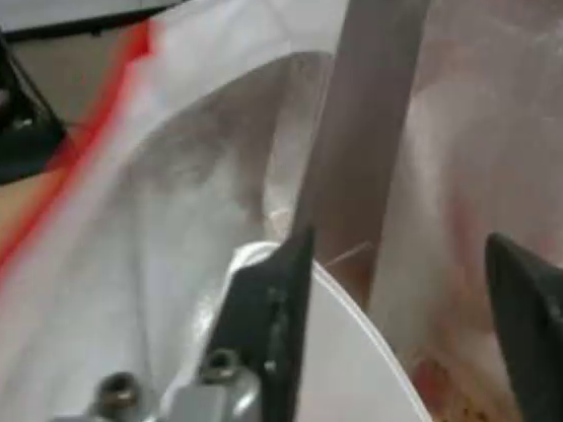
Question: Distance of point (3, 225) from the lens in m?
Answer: Approx. 0.55 m.

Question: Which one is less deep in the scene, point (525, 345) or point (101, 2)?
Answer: Point (525, 345).

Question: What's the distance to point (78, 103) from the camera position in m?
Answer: Approx. 2.40 m.

